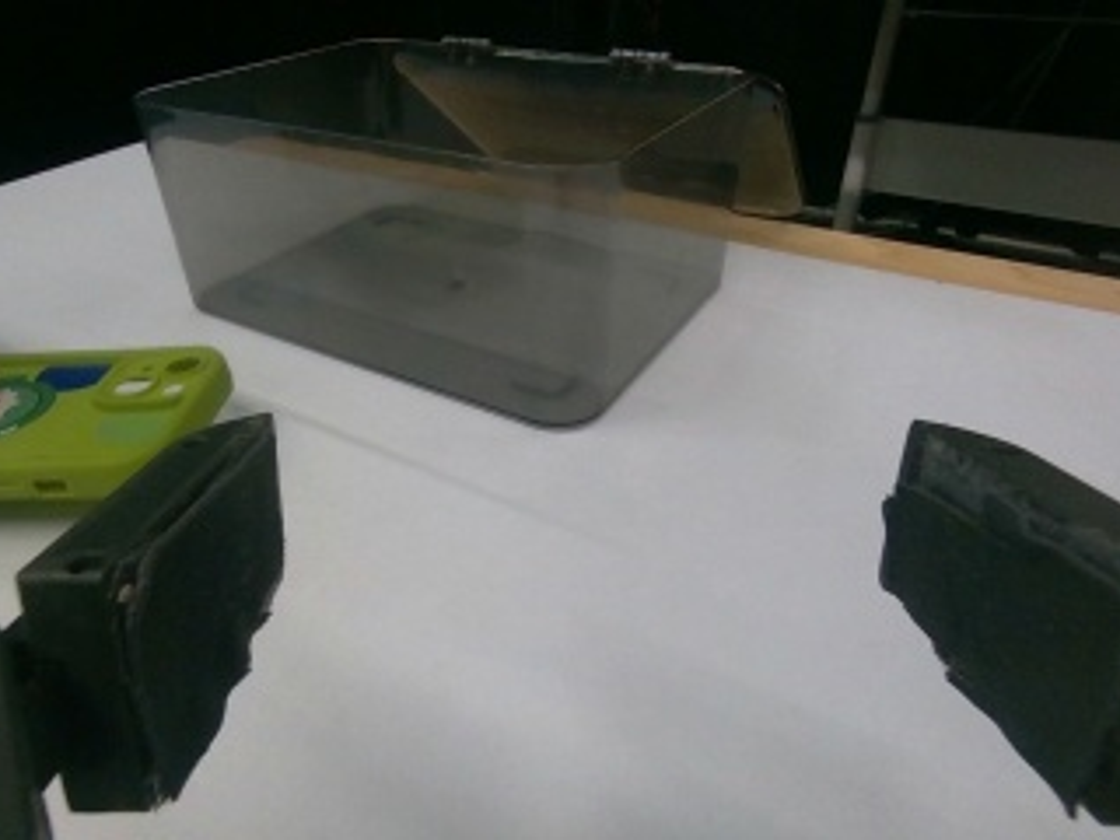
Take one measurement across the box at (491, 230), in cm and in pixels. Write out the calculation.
Real span ≈ 25.1 cm
Opposite edges: (164, 205), (723, 249)
Span in pixels = √((723 − 164)² + (249 − 205)²) = 561 px
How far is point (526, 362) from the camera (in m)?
0.27
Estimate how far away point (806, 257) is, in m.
0.40
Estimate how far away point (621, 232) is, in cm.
25.0
